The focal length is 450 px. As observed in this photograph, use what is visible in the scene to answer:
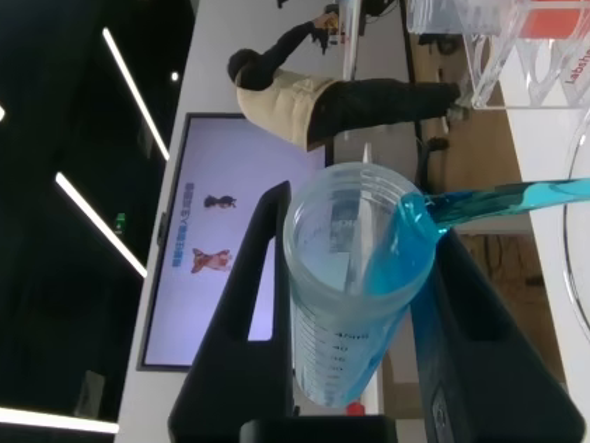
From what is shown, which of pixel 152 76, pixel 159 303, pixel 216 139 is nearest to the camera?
pixel 159 303

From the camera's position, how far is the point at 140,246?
4.491 meters

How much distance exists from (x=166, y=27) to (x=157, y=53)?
0.387m

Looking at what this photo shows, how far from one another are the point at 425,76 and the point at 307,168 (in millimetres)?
1354

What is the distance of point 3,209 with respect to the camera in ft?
11.361

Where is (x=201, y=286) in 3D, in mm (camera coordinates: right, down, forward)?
(-601, 420, 2938)

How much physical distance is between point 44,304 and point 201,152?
1.763m

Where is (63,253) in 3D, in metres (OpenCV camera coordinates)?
(-1.938, 0.265, 3.839)

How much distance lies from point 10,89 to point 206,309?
8.241 ft

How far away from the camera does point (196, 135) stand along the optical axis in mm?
3448

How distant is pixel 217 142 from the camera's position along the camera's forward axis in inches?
134.29

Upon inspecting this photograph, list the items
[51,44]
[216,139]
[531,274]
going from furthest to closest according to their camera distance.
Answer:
[51,44] > [216,139] > [531,274]

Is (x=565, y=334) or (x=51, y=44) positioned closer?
(x=565, y=334)

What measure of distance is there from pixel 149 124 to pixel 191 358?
9.868 feet

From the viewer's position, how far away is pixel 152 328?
2.841 m

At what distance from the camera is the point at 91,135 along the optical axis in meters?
4.304

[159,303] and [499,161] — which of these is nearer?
[499,161]

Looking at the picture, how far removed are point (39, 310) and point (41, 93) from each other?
1840 millimetres

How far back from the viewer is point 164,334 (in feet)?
9.268

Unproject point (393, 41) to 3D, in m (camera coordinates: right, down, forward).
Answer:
(0.947, -1.733, 4.309)

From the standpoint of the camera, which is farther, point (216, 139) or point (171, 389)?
point (216, 139)

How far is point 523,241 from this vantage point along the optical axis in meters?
1.923

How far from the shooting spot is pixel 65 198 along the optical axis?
394.0 cm
